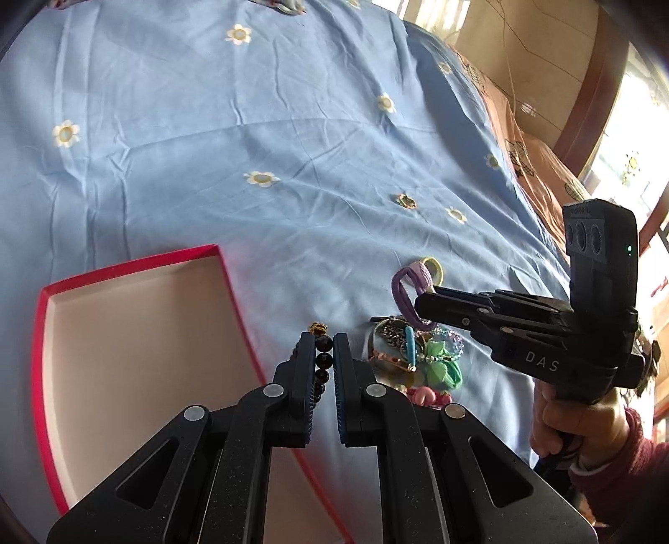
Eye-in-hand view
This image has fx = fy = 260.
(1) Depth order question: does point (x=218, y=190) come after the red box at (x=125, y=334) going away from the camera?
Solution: yep
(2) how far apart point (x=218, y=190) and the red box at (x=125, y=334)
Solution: around 213 millimeters
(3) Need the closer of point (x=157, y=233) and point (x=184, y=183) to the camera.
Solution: point (x=157, y=233)
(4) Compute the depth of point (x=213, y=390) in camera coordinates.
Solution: around 173 millimeters
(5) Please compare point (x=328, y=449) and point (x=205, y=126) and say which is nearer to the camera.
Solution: point (x=328, y=449)
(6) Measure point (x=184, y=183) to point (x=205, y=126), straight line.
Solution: around 108 millimeters
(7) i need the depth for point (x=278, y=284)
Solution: around 250 millimeters
